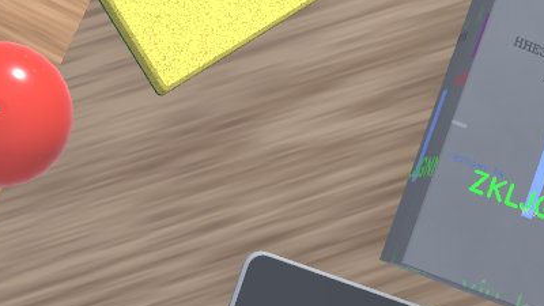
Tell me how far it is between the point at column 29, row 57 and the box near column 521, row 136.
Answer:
26.5 cm.
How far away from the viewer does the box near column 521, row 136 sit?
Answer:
60.4 cm.
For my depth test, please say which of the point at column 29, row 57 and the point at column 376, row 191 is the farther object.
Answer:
The point at column 376, row 191.
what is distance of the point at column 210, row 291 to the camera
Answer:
60.7 cm.
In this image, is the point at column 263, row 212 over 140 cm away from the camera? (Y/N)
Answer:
N.
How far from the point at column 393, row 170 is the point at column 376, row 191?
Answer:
1.5 cm.
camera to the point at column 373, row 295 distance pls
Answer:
61.7 cm.
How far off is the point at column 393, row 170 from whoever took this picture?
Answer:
63.1 cm.
